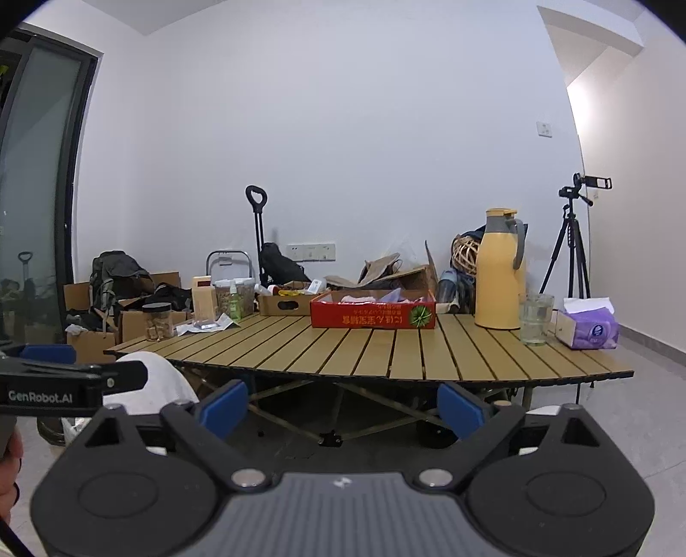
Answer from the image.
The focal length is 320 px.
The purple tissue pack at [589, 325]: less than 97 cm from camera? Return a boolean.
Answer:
true
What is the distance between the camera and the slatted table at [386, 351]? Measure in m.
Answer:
0.630 m
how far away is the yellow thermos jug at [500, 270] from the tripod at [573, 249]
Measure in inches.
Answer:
28.7 in
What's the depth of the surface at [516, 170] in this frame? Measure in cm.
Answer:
132.7 cm
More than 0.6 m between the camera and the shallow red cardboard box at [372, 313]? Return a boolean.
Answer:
true
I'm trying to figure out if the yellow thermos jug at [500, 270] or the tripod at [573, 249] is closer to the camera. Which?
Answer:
the yellow thermos jug
